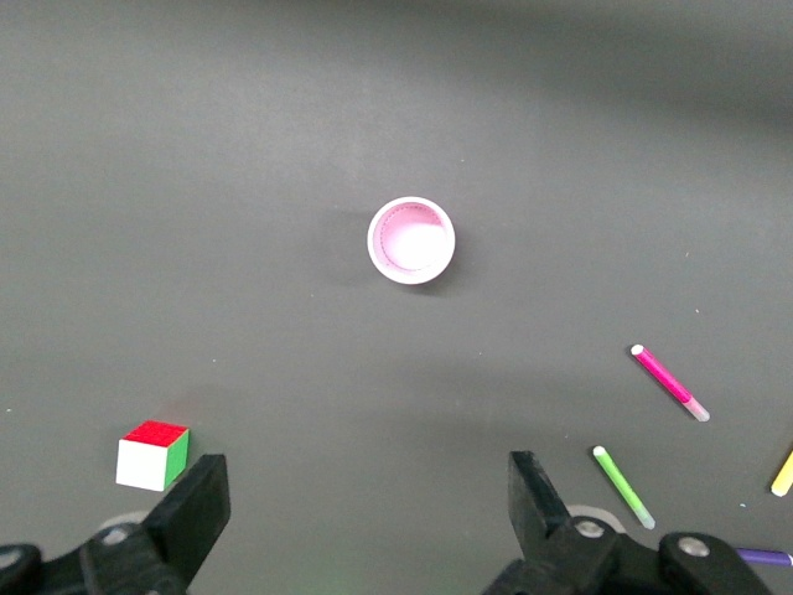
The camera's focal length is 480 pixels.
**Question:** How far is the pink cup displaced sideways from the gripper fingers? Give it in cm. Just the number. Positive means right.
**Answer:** 2.5

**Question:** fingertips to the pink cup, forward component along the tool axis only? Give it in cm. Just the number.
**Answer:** 42.2

